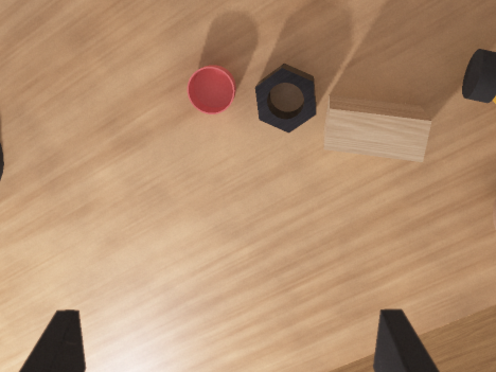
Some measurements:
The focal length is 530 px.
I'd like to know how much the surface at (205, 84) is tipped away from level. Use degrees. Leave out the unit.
0

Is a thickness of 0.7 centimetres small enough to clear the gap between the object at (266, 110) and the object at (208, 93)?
Yes.

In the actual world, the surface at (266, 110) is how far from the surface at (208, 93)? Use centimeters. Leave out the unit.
4.7

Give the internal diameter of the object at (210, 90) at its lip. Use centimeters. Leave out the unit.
3.1

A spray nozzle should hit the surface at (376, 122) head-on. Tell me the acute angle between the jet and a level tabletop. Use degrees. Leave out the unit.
90

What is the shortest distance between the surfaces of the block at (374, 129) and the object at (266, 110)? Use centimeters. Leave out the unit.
0.7

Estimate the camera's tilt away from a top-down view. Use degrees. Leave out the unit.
23

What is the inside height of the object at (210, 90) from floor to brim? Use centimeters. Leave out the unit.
1.2

